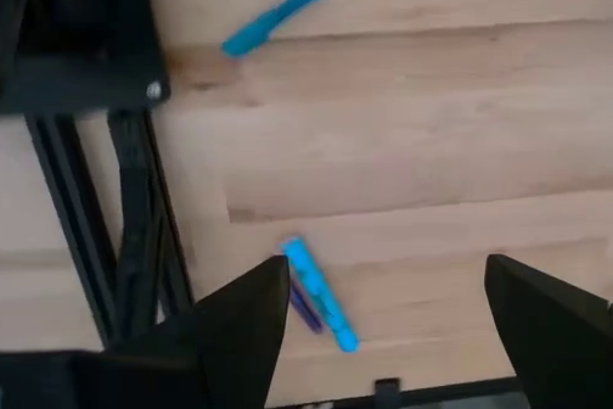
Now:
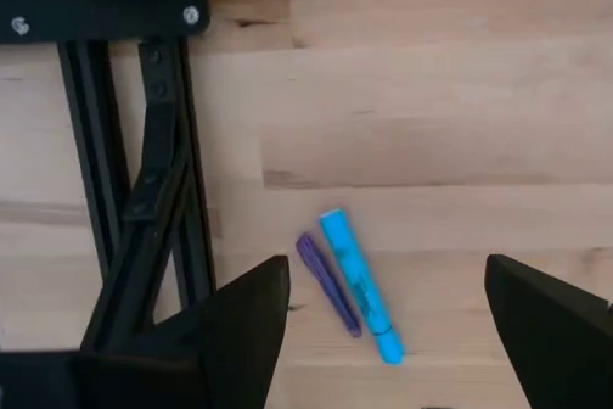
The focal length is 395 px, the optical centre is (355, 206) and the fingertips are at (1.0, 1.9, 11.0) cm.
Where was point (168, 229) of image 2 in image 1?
[156, 278]
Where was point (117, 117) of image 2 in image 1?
[87, 170]
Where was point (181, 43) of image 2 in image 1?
[146, 113]
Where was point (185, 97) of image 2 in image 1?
[154, 157]
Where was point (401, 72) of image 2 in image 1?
[340, 121]
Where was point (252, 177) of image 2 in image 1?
[218, 215]
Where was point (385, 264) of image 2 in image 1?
[338, 275]
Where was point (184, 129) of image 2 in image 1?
[155, 184]
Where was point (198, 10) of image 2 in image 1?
[160, 85]
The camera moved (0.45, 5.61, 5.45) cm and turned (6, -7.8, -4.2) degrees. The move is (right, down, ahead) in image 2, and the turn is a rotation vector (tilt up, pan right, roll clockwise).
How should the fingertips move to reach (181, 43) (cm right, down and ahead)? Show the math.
Match in image 1: (146, 113)
Lens distortion: small
Corrected for the turn = (146, 113) rotated by (-6, 7.8, 4.2) degrees = (219, 148)
Disparity in y = 148 − 43 = 105 px
Pixels from centre = 148 − 206 = -58 px
Depth = (focal length × move down − pixels from centre × move ahead) / disparity = (395 × 5.61 − (-58) × 5.45) / 105 = (2215.95 − (-316.1)) / 105 = 2532.05 / 105 = 24.1 cm
Right of the camera ≈ -10.8 cm
Down from the camera ≈ -10.1 cm
Offset = (right, down, depth) − fingertips = (-10.8, -10.1, 24.1) − (1.0, 1.9, 11.0) = (-11.8, -12.0, 13.1) cm
Between the fingers? no
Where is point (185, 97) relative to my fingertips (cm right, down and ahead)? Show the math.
Match in image 1: (154, 157)
Lens distortion: small
Corrected for the turn = (154, 157) rotated by (-6, 7.8, 4.2) degrees = (221, 188)
Disparity in y = 188 − 97 = 91 px
Pixels from centre = 188 − 206 = -18 px
Depth = (focal length × move down − pixels from centre × move ahead) / disparity = (395 × 5.61 − (-18) × 5.45) / 91 = (2215.95 − (-98.1)) / 91 = 2314.05 / 91 = 25.4 cm
Right of the camera = (x − centre x) × depth / focal length = (185 − 355) × 25.4 / 395 = -10.9 cm
Down from the camera = (y − centre y) × depth / focal length = (97 − 206) × 25.4 / 395 = -7.0 cm
Offset = (right, down, depth) − fingertips = (-10.9, -7.0, 25.4) − (1.0, 1.9, 11.0) = (-11.9, -8.9, 14.4) cm
Between the fingers? no
